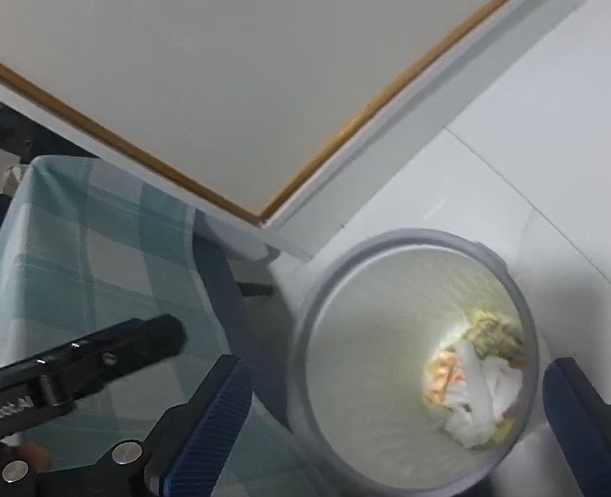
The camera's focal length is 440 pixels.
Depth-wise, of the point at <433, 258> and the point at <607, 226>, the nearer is the point at <433, 258>.
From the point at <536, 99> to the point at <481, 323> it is 32.6 centimetres.
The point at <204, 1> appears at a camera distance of 36.1 centimetres.
